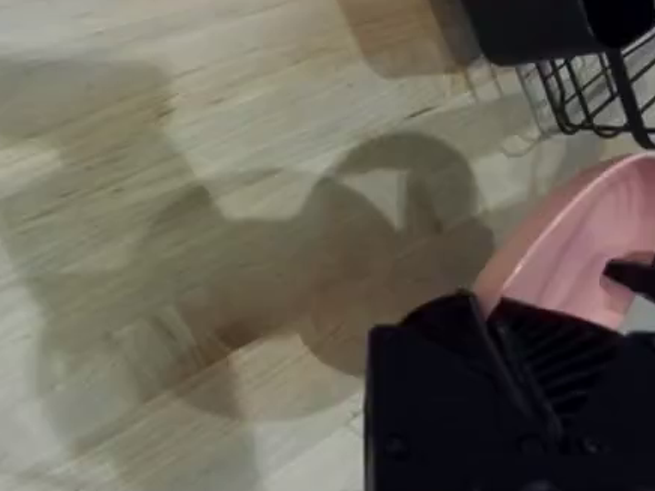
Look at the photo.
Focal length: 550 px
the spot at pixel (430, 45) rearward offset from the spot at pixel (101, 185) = 8.8 centimeters
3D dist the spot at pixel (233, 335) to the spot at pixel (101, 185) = 11.7 centimeters
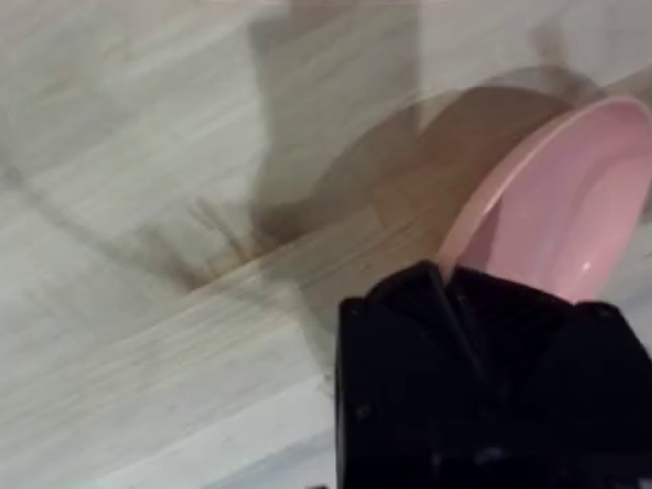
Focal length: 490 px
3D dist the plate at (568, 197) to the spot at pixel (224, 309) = 18.8 centimeters
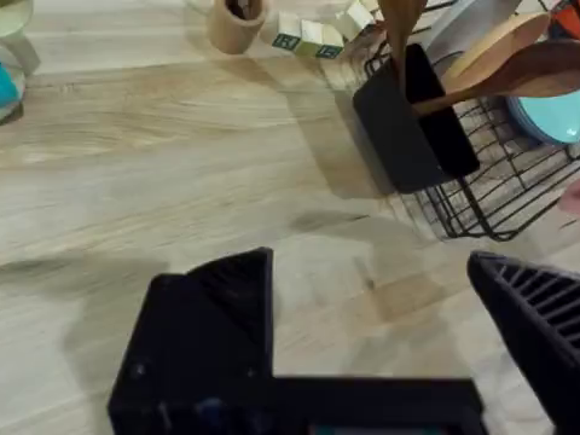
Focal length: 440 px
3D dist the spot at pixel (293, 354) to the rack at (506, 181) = 43.9 centimeters
